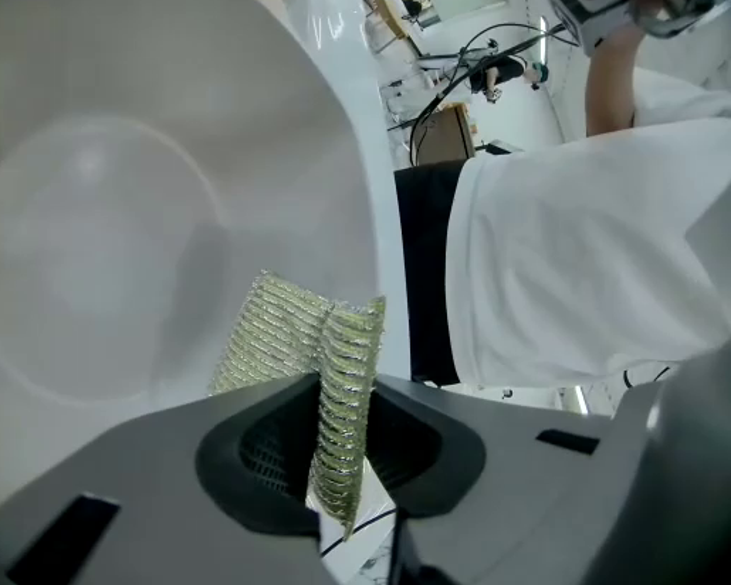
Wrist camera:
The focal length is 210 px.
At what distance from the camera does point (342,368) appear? 8.6 cm from the camera.
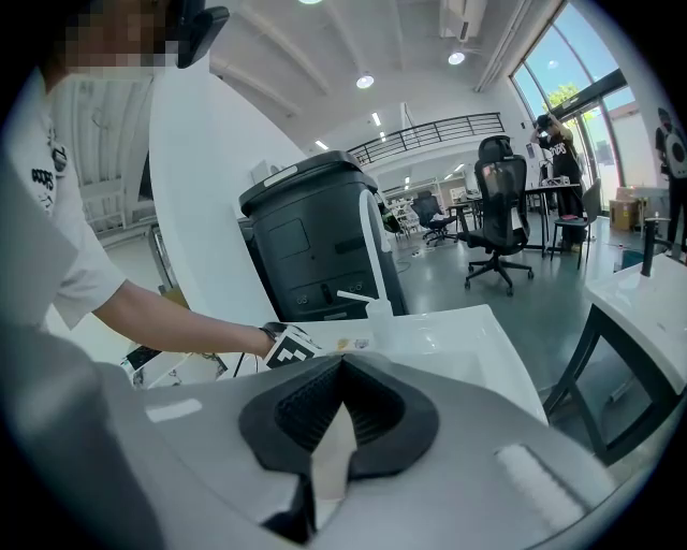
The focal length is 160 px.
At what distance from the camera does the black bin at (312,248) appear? 58.2 cm from the camera.
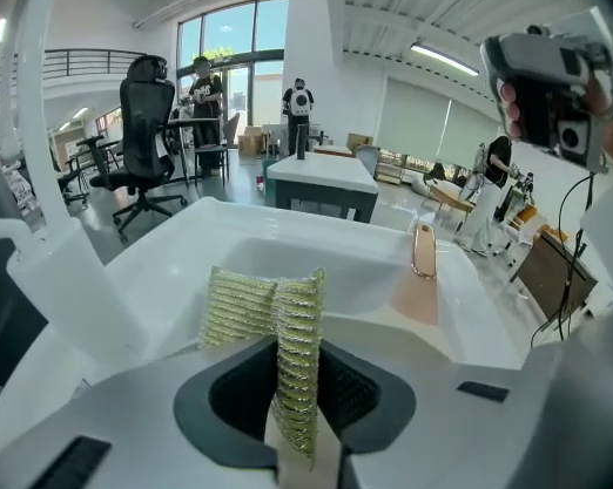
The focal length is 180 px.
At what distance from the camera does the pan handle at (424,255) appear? 20.0 cm from the camera.
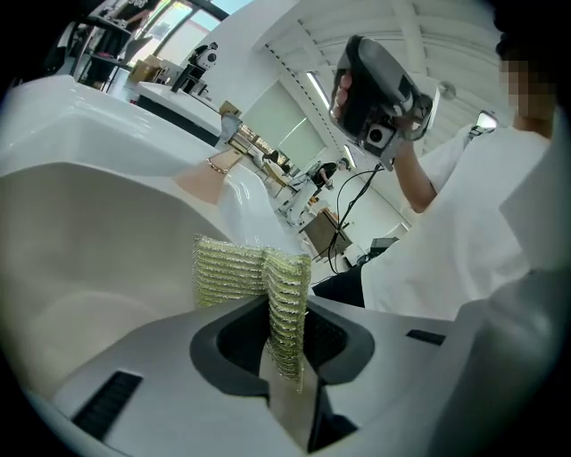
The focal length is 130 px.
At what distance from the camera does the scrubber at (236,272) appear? 10.1 cm from the camera.
